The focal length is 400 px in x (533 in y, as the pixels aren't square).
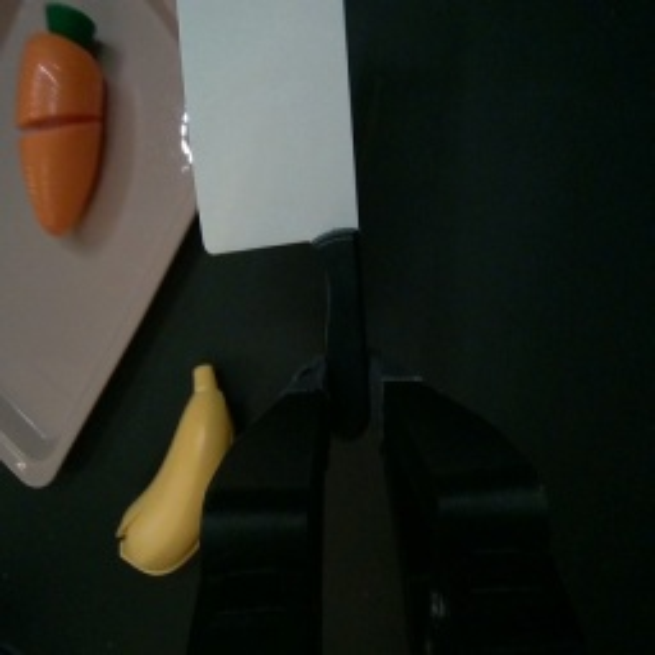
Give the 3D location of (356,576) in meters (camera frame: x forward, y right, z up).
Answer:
(0.206, 0.014, -0.097)

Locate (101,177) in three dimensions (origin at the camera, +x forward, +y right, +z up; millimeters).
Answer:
(219, -126, 61)

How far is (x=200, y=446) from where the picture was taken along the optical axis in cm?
19.1

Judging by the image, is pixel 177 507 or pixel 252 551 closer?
pixel 252 551

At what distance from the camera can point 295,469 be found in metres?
0.08

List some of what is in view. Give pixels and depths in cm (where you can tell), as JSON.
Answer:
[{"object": "banana", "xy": [175, 474], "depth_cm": 19.2}, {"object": "carrot", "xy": [57, 116], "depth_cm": 18.5}, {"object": "cleaver", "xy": [272, 124]}]

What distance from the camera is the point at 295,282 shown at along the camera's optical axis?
0.20m

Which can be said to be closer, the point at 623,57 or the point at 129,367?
the point at 623,57

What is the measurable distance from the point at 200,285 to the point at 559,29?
0.19 m

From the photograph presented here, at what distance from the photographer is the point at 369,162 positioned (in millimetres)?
195

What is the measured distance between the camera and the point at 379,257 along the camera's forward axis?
197 millimetres

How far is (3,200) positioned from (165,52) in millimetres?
117

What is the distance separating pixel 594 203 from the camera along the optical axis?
0.576ft

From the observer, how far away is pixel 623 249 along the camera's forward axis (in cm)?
17.4

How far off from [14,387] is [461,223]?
259 mm

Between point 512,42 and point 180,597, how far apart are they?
0.28 m

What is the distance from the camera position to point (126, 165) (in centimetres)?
21.6

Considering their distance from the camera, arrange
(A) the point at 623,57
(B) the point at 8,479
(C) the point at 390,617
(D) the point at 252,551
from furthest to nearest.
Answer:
(B) the point at 8,479 → (C) the point at 390,617 → (A) the point at 623,57 → (D) the point at 252,551
